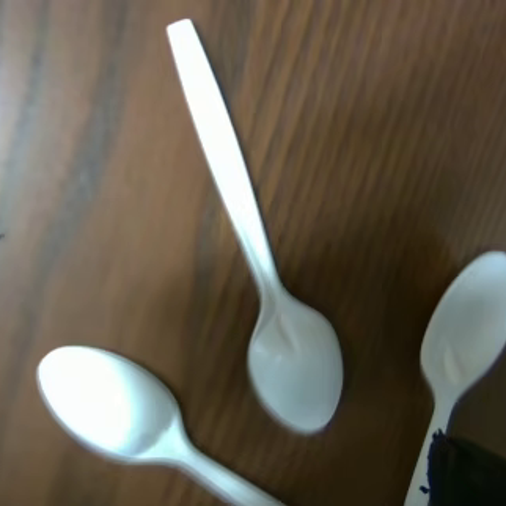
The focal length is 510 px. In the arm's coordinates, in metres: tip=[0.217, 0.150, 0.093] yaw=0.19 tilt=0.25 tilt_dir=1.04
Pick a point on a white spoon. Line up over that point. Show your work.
White spoon: pixel (469, 330)
Where the gripper would land: (137, 299)
Gap right in the picture ~ 0.139 m
Gap up in the picture ~ -0.017 m
Picture right, in the arm's axes = (cos(yaw), sin(yaw)) = (cos(0.19), sin(0.19)) = (0.982, 0.189)
Picture up, in the arm's axes = (-sin(yaw), cos(yaw)) = (-0.189, 0.982)
Move = gap right * picture right + gap up * picture up = 0.139 * (0.982, 0.189) + (-0.017) * (-0.189, 0.982) = (0.140, 0.010) m
Goal = tip + move = (0.217, 0.150) + (0.140, 0.010) = (0.357, 0.160) m
Distance to move = sqrt(0.140**2 + 0.010**2) = 0.140 m
Lined up already (within 0.02 m)? 0.140 >= 0.02, so no
